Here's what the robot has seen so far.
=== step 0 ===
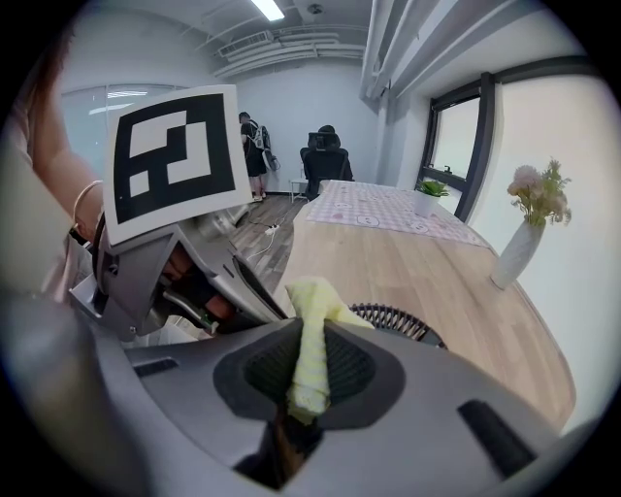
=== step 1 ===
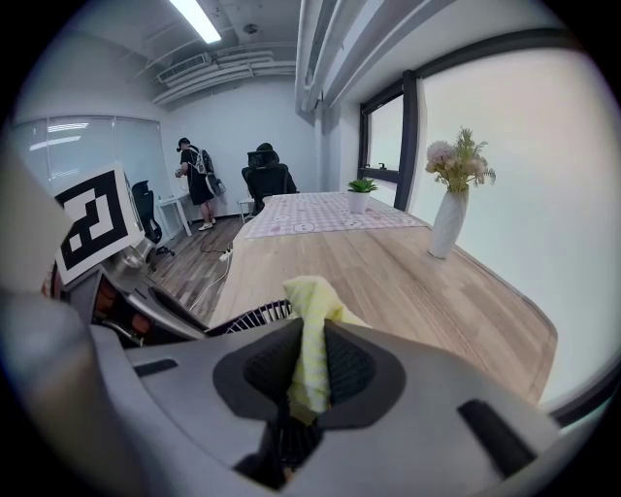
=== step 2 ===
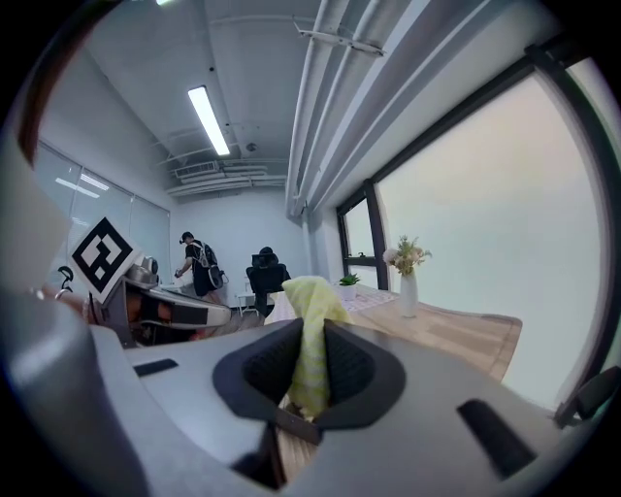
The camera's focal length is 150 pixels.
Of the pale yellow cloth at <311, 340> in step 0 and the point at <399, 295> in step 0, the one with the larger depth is the point at <399, 295> in step 0.
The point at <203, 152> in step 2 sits 91.3 in from the camera.
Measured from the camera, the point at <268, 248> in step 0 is 66.0 in away.
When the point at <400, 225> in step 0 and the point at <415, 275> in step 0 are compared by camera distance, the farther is the point at <400, 225> in step 0.
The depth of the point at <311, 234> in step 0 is 15.9 in.
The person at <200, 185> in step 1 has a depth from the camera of 93.4 in.
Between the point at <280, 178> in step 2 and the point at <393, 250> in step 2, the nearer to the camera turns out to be the point at <393, 250> in step 2.
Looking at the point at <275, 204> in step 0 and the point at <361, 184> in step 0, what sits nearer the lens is the point at <361, 184> in step 0.
